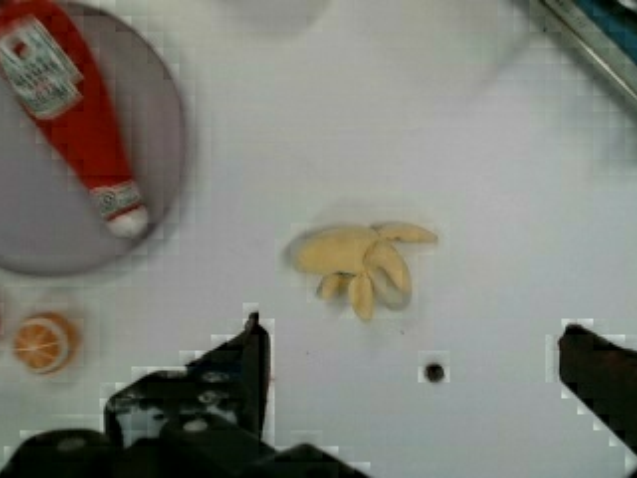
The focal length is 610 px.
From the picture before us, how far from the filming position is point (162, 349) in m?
0.523

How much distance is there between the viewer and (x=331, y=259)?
0.511 m

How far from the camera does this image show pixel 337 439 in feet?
1.740

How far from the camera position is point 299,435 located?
0.528 meters

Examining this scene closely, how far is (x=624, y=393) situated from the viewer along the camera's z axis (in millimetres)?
143

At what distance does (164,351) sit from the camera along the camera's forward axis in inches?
20.61

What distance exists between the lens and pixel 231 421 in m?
0.106

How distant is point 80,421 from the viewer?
0.522 meters

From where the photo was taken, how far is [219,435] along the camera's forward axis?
0.098 metres
